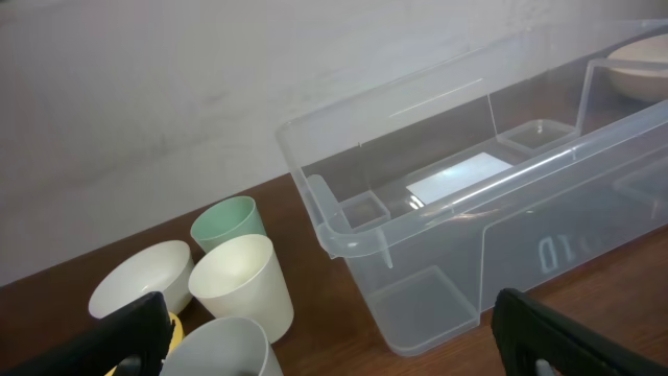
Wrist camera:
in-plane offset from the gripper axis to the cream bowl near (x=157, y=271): Left 9.2 inches / down 8.6 inches.
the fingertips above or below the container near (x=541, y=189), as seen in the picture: Below.
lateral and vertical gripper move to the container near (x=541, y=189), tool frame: Right 5.2 inches / down 0.9 inches.
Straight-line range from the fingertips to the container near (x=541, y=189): 7.2 inches.
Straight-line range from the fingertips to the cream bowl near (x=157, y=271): 16.7 inches.
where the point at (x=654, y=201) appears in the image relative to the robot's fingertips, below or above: Above.
